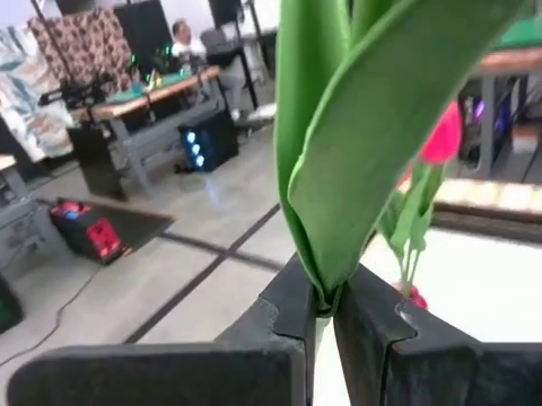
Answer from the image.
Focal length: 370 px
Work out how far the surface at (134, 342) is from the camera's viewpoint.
roughly 73.2 in
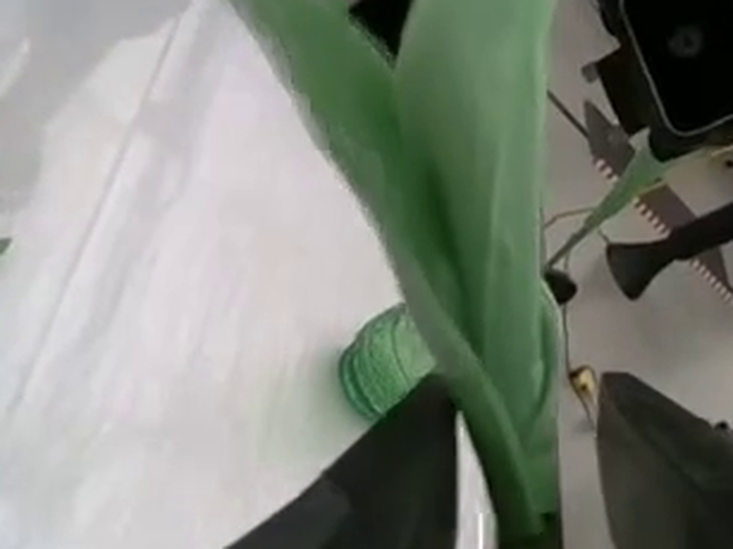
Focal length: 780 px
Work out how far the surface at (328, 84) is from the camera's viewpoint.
roughly 3.5 in
